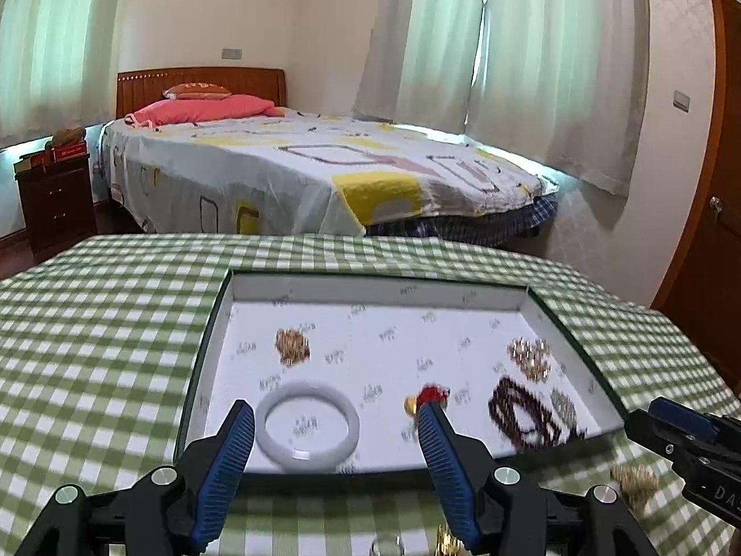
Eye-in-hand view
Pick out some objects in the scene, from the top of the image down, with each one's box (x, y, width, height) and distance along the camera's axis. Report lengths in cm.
bed: [95, 67, 462, 179], 55.7 cm
red pillow: [125, 95, 158, 32], 153.4 cm
wooden nightstand: [16, 155, 81, 108], 137.8 cm
white tray: [178, 273, 445, 200], 30.8 cm
gold brooch: [275, 329, 35, 38], 28.8 cm
gold brooch: [508, 338, 43, 44], 30.1 cm
dark brown bead bracelet: [488, 376, 73, 77], 23.2 cm
white ring: [256, 382, 104, 90], 20.1 cm
red and gold ornament: [404, 384, 46, 35], 25.6 cm

